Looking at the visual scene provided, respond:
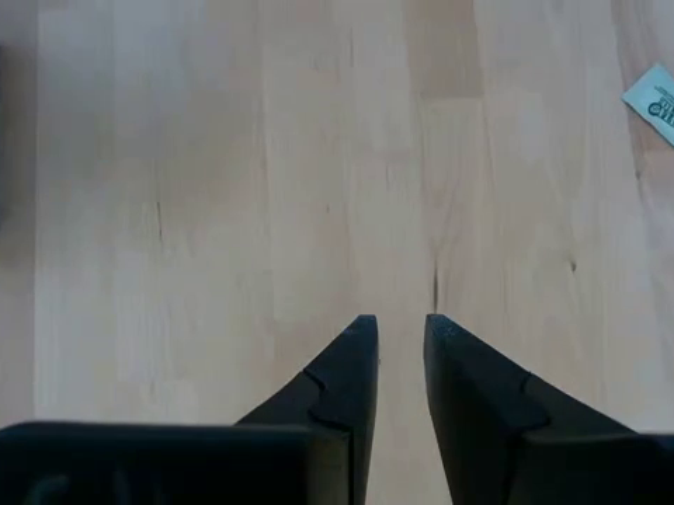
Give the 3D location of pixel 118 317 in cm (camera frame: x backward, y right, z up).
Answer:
(-26.7, -12.8, -3.8)

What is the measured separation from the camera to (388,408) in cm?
26.3

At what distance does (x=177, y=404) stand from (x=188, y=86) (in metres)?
0.19

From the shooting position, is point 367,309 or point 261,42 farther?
point 261,42

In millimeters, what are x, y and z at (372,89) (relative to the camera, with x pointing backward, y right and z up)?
(-289, 23, 104)

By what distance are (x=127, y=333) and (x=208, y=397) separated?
0.200ft

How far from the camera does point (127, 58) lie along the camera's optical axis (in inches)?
11.39

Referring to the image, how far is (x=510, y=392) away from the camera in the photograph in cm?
6.7

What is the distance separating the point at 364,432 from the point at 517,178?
0.816 ft

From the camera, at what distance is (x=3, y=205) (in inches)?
10.82

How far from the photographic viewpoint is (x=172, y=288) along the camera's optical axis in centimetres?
27.0

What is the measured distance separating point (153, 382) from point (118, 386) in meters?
0.02

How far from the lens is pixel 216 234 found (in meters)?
0.28

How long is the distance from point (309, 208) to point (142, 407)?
0.495ft

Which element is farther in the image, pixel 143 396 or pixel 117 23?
pixel 117 23

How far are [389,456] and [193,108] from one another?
0.24 metres

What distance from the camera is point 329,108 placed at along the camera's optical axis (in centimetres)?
28.7

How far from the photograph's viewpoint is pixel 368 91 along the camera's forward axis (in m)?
0.29

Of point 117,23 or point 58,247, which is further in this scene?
point 117,23

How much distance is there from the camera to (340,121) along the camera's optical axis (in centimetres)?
28.6

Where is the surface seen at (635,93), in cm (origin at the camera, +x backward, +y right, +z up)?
(-29.2, 19.5, 10.4)
